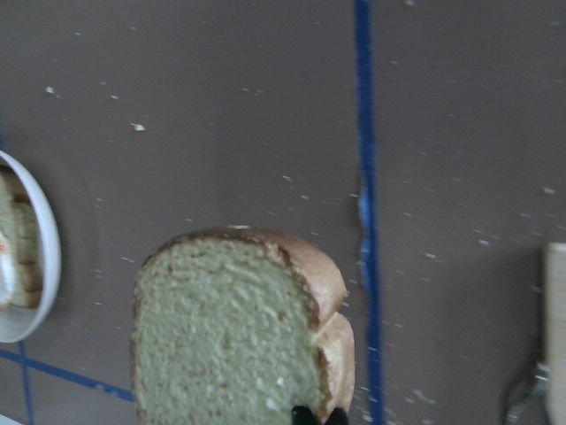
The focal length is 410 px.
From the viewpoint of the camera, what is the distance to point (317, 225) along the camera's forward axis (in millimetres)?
272

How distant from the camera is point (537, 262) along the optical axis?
0.214 meters

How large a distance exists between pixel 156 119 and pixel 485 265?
0.258 meters

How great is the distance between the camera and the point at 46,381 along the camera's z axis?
0.436 meters

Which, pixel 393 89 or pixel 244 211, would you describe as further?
pixel 244 211

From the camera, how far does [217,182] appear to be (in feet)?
1.005

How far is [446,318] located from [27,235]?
385 mm

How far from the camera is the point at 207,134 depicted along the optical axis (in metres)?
0.306

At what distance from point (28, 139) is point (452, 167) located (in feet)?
1.296

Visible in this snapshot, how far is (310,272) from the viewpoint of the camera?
4.97 inches

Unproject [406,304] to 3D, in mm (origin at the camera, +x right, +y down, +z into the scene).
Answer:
(75, 57, 250)

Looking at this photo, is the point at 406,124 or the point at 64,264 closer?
the point at 406,124

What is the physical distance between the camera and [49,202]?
15.89 inches

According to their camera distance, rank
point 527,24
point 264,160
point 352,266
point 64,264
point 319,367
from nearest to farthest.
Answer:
point 319,367 → point 527,24 → point 352,266 → point 264,160 → point 64,264

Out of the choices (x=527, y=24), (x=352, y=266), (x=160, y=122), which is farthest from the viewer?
(x=160, y=122)

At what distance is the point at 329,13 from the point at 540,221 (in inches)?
6.71

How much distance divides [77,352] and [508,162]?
1.351ft

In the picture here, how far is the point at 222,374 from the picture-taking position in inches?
5.40

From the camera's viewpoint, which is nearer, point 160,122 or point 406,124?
point 406,124

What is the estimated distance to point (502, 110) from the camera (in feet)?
0.707

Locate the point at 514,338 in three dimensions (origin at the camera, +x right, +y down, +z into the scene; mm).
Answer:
(126, 70, 223)

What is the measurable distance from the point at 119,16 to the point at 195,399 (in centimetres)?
31.2

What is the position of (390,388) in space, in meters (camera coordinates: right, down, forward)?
(0.068, 0.113, 0.261)
